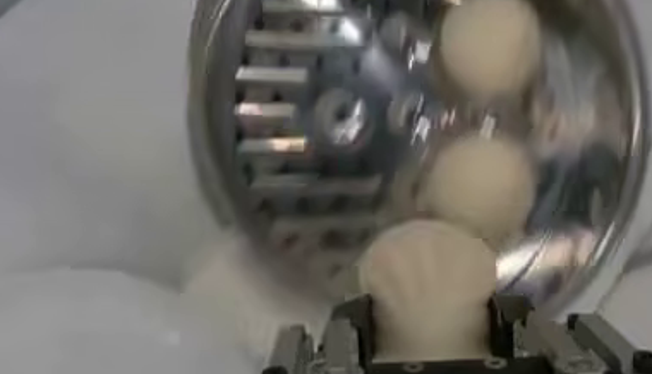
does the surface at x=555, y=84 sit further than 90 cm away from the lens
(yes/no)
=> no
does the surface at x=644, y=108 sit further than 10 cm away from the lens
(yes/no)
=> yes
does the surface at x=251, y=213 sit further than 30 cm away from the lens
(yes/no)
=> yes
